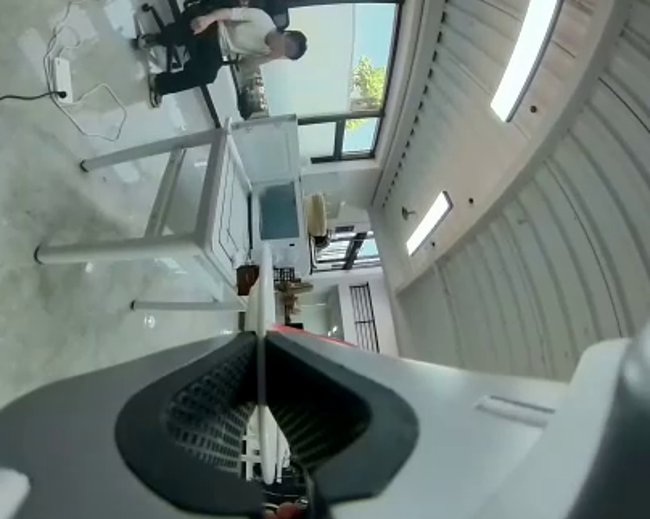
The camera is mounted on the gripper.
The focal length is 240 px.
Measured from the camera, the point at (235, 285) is 76.0cm away.
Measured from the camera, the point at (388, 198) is 487.9cm away.
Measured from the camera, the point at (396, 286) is 448.6cm away.
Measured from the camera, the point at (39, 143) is 44.5cm away.
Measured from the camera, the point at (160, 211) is 62.8cm away.
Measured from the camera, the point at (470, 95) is 203.8cm away.
